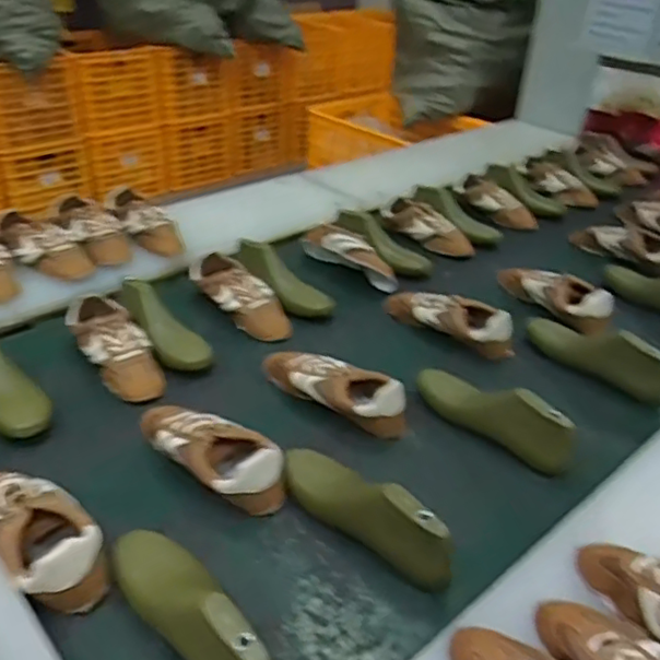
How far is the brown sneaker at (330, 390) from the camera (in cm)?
99.7
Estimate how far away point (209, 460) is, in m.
0.83
